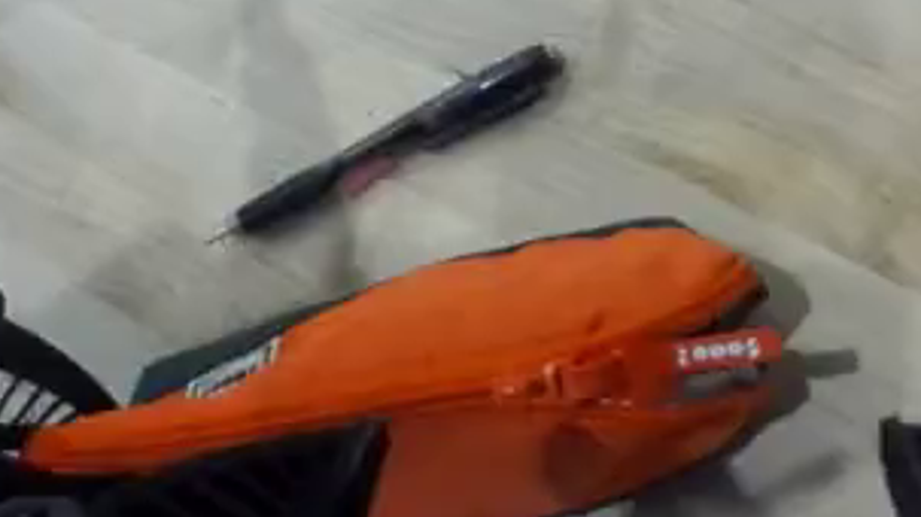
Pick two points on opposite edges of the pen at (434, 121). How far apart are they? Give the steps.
Real size ≈ 13.3 cm
Endpoints: (227, 219), (563, 61)
Apparent size = √((563 − 227)² + (219 − 61)²) = 371 px
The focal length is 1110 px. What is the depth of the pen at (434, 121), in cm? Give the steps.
Depth = focal length × real size ÷ apparent size = 1110 × 13.3 ÷ 371 = 39.8 cm
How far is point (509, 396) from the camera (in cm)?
28.1
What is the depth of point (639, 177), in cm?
37.4
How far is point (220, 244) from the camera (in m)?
0.411
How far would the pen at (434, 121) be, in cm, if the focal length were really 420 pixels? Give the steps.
Depth = focal length × real size ÷ apparent size = 420 × 13.3 ÷ 371 = 15.1 cm
